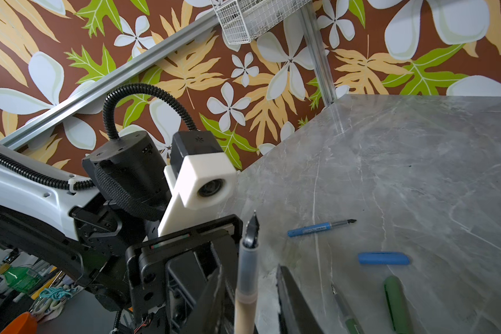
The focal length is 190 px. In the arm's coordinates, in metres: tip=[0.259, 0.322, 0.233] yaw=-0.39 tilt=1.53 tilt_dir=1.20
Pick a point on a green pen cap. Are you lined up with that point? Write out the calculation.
Green pen cap: at (396, 300)
Where the gripper would land if it went straight down: (246, 278)
Offset right in the picture ≈ 0.089 m
Offset up in the picture ≈ 0.067 m, after correcting for the viewing angle (in raw pixels, the point is below the landing spot)
Picture right, in the arm's axes = (cos(yaw), sin(yaw)) = (cos(-0.39), sin(-0.39)) = (0.925, -0.380)
Picture up, in the arm's axes = (-sin(yaw), cos(yaw)) = (0.380, 0.925)
Move = offset right · picture right + offset up · picture up = 0.089 · (0.925, -0.380) + 0.067 · (0.380, 0.925) = (0.108, 0.028) m
New position = tip + move = (0.259, 0.322) + (0.108, 0.028) = (0.367, 0.350) m
Distance to move = √(0.108² + 0.028²) = 0.112 m
Lined up (within 0.02 m)? 0.112 ≥ 0.02, so no
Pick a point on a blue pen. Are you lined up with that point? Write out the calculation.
Blue pen: at (324, 226)
Where the gripper would land if it went straight down: (246, 278)
Offset right in the picture ≈ 0.048 m
Offset up in the picture ≈ 0.193 m
Picture right, in the arm's axes = (cos(yaw), sin(yaw)) = (cos(-0.39), sin(-0.39)) = (0.925, -0.380)
Picture up, in the arm's axes = (-sin(yaw), cos(yaw)) = (0.380, 0.925)
Move = offset right · picture right + offset up · picture up = 0.048 · (0.925, -0.380) + 0.193 · (0.380, 0.925) = (0.118, 0.160) m
New position = tip + move = (0.259, 0.322) + (0.118, 0.160) = (0.377, 0.482) m
Distance to move = √(0.118² + 0.160²) = 0.199 m
Lined up (within 0.02 m)? 0.199 ≥ 0.02, so no
